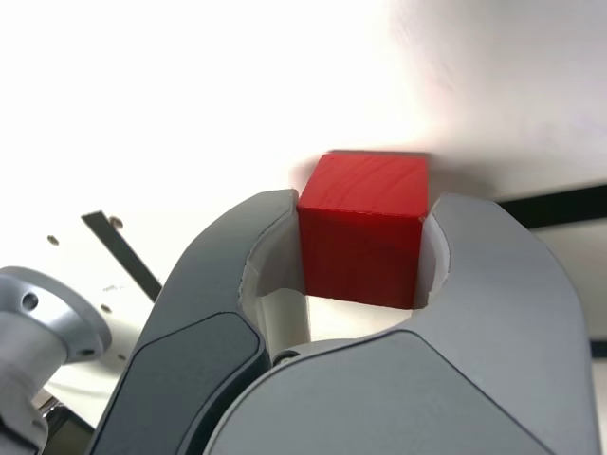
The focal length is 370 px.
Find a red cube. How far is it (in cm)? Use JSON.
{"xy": [363, 201], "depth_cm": 11.7}
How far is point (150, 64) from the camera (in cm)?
15.0
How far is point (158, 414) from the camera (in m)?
0.061
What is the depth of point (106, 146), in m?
0.183
